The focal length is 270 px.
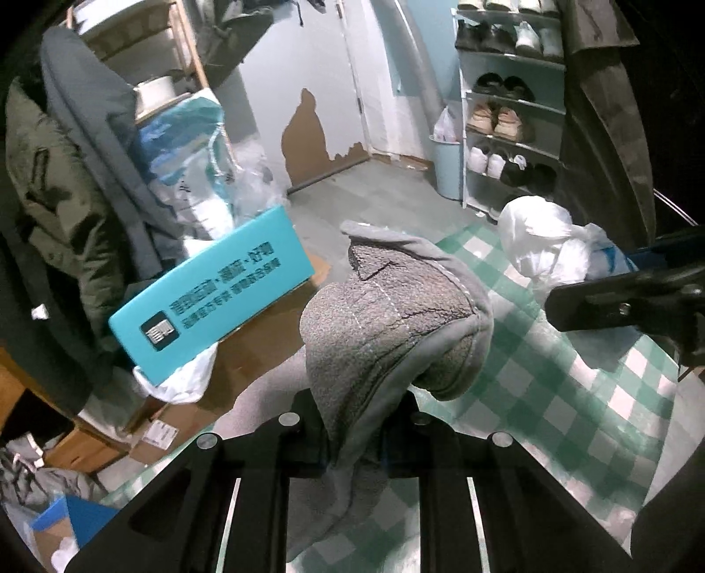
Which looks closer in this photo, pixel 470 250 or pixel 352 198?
pixel 470 250

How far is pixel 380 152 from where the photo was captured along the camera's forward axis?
158.2 cm

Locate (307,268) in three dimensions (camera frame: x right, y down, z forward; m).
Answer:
(-0.075, -0.049, 0.455)

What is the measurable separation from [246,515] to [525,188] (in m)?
1.08

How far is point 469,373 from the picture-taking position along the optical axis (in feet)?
0.28

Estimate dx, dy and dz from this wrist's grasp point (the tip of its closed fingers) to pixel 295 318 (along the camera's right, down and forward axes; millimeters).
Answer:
(-109, 7, 392)

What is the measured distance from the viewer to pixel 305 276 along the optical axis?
45.6cm

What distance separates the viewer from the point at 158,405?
1.736ft

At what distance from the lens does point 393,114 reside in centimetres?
131.6

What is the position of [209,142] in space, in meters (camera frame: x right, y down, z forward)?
(-0.206, -0.224, 0.304)

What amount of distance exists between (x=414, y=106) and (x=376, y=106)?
255 millimetres

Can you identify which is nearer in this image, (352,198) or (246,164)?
(246,164)

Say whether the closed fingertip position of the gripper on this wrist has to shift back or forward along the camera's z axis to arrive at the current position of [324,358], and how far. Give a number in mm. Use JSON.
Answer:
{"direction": "back", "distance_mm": 45}

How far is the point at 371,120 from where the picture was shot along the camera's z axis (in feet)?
4.67

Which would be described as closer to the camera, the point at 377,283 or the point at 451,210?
the point at 377,283

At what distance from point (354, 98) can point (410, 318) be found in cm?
174.1

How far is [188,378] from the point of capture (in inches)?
14.05

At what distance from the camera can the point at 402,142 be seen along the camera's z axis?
4.688 ft

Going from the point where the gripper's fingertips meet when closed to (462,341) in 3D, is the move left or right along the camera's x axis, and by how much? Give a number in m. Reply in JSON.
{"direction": "right", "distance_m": 0.037}

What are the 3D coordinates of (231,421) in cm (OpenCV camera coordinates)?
(-7.0, 7.3, 13.5)

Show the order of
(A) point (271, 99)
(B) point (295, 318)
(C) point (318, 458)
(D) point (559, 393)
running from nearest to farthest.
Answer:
1. (C) point (318, 458)
2. (D) point (559, 393)
3. (B) point (295, 318)
4. (A) point (271, 99)

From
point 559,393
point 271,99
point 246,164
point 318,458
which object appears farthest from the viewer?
point 271,99

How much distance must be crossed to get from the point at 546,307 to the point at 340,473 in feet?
0.34

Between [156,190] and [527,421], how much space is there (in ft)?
1.82

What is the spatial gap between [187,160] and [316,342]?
0.40 m

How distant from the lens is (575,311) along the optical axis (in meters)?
0.08

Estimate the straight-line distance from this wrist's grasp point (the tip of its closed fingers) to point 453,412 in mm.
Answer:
159
